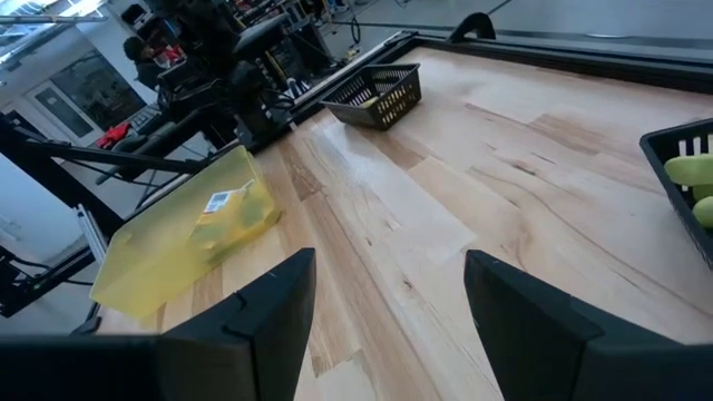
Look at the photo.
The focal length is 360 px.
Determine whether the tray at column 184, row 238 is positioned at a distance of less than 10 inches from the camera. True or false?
false
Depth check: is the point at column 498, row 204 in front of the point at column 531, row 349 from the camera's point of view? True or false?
false
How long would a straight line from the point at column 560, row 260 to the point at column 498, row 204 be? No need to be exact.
around 3 inches
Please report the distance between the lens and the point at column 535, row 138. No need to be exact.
around 14 inches
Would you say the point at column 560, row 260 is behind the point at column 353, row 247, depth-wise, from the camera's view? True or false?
false
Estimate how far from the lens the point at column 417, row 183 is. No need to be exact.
around 16 inches
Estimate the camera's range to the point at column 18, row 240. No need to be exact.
around 136 inches
